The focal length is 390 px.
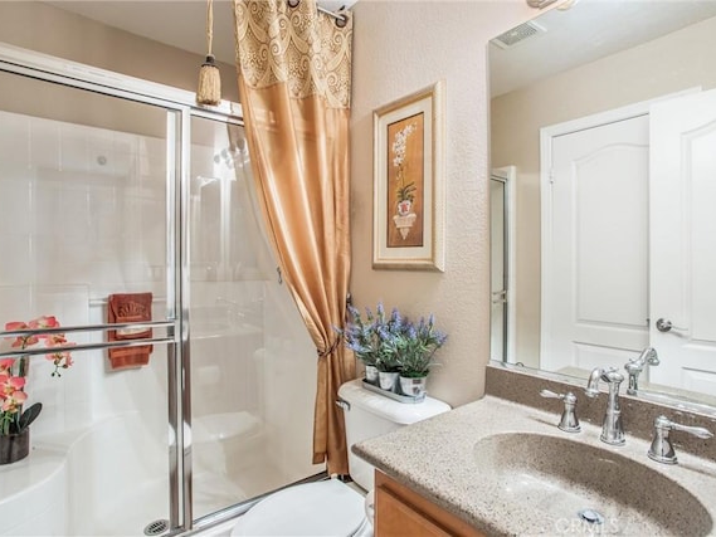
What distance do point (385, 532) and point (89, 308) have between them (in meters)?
1.67

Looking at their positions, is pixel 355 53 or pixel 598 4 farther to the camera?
pixel 355 53

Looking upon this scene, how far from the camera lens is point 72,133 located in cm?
182

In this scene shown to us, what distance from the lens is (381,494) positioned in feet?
2.68

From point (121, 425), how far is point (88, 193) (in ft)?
3.70

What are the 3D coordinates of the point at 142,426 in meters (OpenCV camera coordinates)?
(-1.02, 0.76, 1.88)

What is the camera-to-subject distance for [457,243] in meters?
1.25

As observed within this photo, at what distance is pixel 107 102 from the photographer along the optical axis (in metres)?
1.69

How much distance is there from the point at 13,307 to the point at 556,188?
6.88ft

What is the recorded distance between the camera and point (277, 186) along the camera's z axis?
1.50 meters

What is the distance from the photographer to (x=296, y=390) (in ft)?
6.42

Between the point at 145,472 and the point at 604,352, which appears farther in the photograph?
the point at 145,472

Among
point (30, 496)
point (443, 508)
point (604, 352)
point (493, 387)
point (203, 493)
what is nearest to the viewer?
point (443, 508)

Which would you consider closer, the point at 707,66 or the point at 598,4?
the point at 707,66

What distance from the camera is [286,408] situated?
6.58ft

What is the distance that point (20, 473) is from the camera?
151 cm

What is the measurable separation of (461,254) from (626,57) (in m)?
0.65

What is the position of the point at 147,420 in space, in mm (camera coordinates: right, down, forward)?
(-989, 719, 1861)

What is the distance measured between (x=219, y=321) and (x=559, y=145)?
5.66 feet

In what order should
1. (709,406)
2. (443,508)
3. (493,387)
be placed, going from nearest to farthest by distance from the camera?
(443,508) < (709,406) < (493,387)

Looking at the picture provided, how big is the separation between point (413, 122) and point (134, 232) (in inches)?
55.8

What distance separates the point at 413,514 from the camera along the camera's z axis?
0.75 m

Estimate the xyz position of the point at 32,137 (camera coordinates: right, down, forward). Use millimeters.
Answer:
(-1437, -578, 1753)
